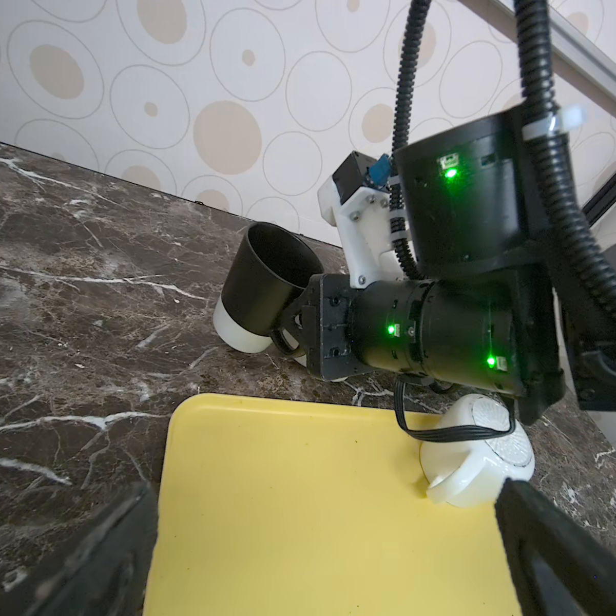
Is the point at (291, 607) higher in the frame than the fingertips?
No.
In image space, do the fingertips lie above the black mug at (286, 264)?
No.
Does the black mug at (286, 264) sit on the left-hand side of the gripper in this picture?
yes
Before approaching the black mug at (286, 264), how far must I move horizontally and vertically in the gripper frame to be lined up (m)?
Go 0.040 meters left and 0.038 meters down.
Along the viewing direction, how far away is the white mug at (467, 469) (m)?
That's 0.317 meters.
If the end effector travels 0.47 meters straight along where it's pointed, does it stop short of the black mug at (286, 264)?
no
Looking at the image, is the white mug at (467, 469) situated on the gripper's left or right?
Right, that's it.
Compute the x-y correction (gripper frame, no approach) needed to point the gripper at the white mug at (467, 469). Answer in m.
Move 0.131 meters right and 0.178 meters down.
